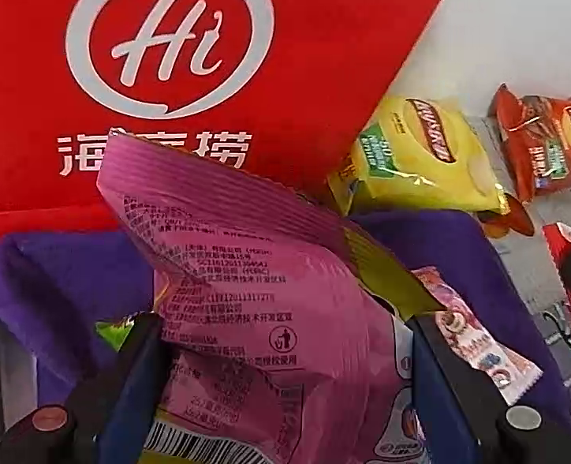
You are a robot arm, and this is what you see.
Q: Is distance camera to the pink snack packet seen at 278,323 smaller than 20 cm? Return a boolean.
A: true
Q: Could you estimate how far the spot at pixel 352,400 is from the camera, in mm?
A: 106 mm
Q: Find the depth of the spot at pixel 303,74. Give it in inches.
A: 8.4 in
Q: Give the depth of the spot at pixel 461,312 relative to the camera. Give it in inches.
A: 12.1 in
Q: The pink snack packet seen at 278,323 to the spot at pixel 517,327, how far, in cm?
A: 27.4 cm
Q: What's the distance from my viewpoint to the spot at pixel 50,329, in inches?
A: 8.7 in
